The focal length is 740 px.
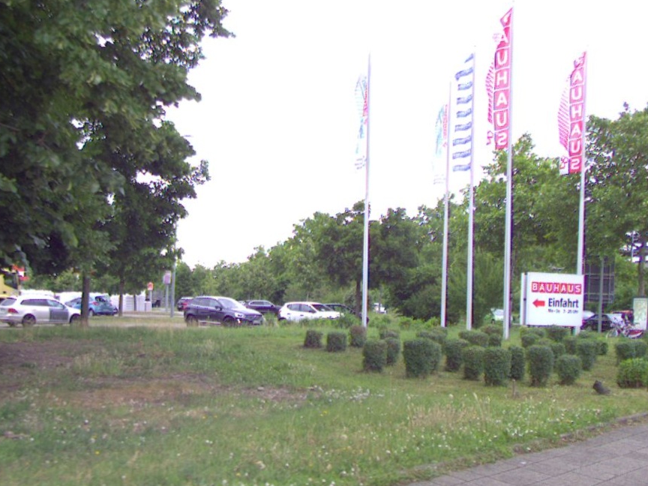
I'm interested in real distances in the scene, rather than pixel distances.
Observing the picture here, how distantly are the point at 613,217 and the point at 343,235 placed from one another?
14.5 m

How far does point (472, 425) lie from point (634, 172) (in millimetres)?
45781

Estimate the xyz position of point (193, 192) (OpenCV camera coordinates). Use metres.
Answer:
(-4.74, -1.75, 26.77)

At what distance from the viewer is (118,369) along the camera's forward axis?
43.1ft

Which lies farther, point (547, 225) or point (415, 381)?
point (547, 225)

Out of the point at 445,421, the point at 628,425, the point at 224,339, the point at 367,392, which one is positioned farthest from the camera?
the point at 224,339

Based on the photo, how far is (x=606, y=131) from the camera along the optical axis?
154 feet

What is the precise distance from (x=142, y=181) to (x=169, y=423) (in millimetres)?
17397

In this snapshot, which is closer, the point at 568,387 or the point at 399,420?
the point at 399,420

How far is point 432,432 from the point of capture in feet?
24.3

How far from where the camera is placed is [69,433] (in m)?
7.30

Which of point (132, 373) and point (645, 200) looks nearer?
point (132, 373)

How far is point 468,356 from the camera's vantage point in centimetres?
1532

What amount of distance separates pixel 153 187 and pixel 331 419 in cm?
1912

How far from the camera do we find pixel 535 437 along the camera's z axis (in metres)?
7.67

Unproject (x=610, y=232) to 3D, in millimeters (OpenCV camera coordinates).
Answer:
(15033, -429, 43020)

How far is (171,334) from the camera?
20996 mm

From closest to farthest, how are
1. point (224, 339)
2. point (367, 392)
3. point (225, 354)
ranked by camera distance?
point (367, 392), point (225, 354), point (224, 339)

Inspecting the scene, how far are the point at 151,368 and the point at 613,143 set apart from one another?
129 ft

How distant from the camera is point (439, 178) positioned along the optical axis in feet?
124

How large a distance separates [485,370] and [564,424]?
232 inches

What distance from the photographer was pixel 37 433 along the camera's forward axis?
6.89m

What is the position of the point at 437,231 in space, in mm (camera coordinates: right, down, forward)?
(10332, -915, 72615)
